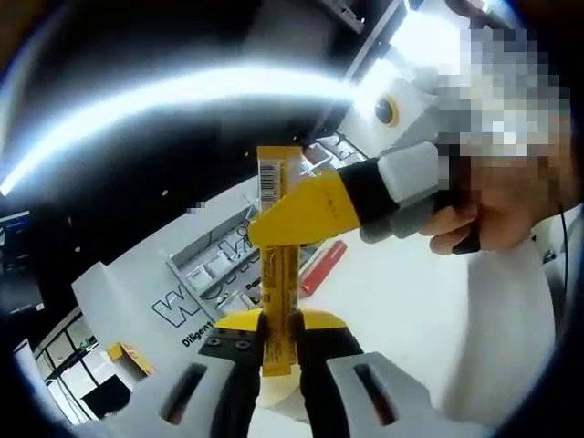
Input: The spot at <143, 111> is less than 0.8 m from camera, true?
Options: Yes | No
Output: No
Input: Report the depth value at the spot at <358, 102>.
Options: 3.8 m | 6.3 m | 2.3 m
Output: 3.8 m
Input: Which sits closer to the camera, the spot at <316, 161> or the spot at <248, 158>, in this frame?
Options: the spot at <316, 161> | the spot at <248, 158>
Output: the spot at <248, 158>
